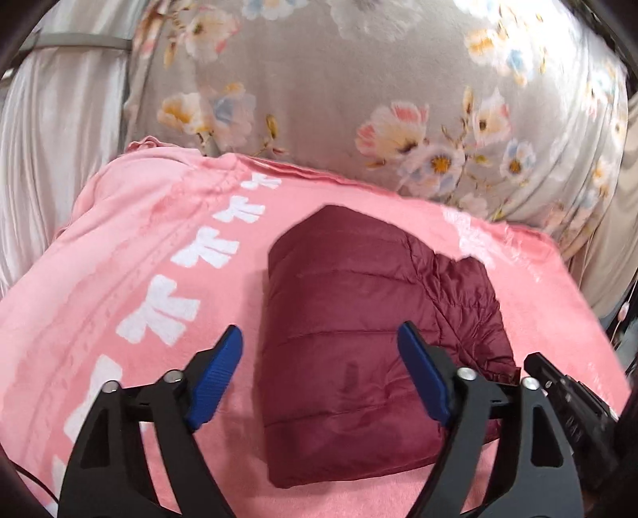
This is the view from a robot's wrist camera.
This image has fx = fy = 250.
is the point at (x=367, y=462) behind the pink blanket at pixel (x=120, y=259) depth-wise

Nope

Which of the dark red quilted puffer jacket at pixel (x=358, y=318) or the point at (x=363, y=72) is the shorter distance from the camera?

dark red quilted puffer jacket at pixel (x=358, y=318)

Give me the range from the camera to the grey floral sheet at pixel (x=358, y=99). [mm] Digits only.

478

